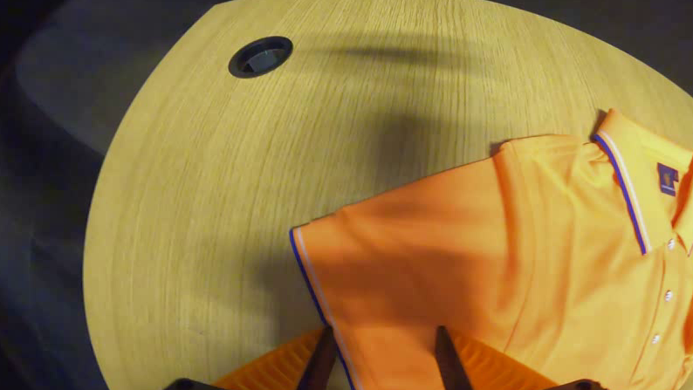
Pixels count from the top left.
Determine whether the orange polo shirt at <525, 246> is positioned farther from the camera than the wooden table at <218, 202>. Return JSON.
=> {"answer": false}
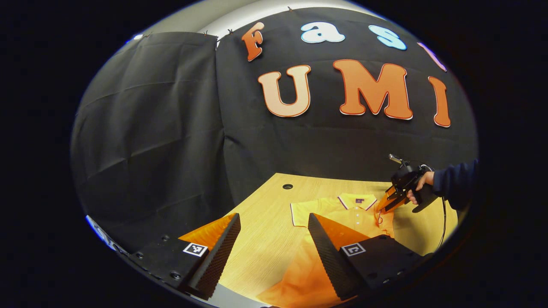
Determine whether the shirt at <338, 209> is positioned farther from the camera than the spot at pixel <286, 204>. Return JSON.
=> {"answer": false}
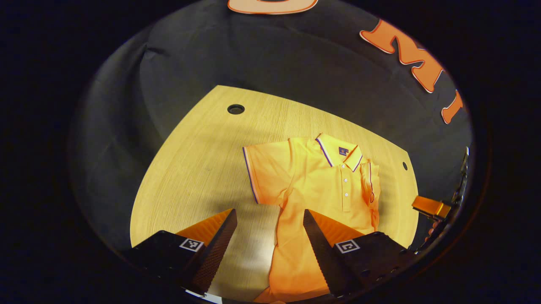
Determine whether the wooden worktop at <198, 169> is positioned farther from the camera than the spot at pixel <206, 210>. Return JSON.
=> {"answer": true}
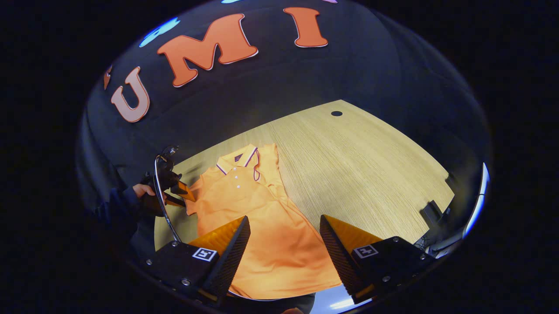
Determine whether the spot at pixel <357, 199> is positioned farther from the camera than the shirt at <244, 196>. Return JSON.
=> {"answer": false}
